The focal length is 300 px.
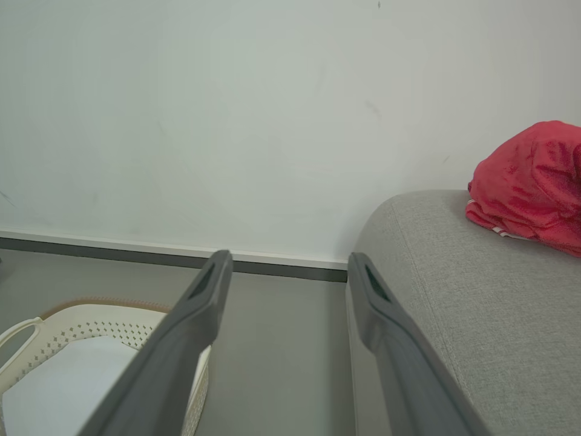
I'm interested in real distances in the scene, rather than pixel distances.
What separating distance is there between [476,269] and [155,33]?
0.629 m

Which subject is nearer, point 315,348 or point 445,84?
point 445,84

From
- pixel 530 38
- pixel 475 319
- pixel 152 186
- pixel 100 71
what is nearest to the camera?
pixel 475 319

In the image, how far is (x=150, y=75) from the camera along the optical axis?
57.5 cm

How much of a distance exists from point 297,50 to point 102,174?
1.694 ft

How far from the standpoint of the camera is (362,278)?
0.092 meters

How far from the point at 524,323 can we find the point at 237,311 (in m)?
0.567

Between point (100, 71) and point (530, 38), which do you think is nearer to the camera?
point (530, 38)

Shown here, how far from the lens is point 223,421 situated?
0.471m

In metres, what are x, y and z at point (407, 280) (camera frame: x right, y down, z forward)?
(0.134, 0.072, 0.332)

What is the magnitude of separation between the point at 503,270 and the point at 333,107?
1.341ft

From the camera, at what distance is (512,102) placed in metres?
0.533

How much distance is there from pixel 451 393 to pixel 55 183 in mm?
905

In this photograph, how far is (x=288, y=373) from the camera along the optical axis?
1.809ft

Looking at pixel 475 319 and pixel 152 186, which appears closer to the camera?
pixel 475 319

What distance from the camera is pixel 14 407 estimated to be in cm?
36.7

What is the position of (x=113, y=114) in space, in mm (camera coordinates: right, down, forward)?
(-367, -215, 618)

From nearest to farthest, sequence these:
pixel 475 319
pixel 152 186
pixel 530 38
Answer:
1. pixel 475 319
2. pixel 530 38
3. pixel 152 186

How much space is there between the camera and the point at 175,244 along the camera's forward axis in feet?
2.535

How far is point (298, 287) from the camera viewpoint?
0.759 metres

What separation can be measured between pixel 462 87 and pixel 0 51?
89.1 cm

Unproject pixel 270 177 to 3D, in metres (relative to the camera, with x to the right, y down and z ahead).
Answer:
(-0.047, -0.089, 0.656)

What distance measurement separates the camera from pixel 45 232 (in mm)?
796
